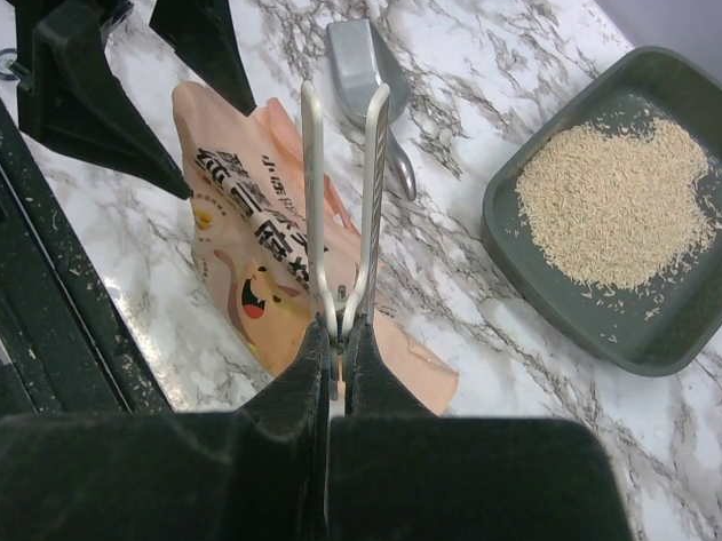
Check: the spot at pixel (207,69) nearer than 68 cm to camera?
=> yes
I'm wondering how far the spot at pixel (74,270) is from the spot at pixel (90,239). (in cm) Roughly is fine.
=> ~3 cm
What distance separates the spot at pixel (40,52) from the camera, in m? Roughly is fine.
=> ~0.17 m
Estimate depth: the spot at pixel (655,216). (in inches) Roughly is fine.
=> ~20 in
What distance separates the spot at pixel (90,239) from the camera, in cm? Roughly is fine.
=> ~44 cm
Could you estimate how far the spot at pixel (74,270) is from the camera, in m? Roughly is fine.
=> ~0.44 m
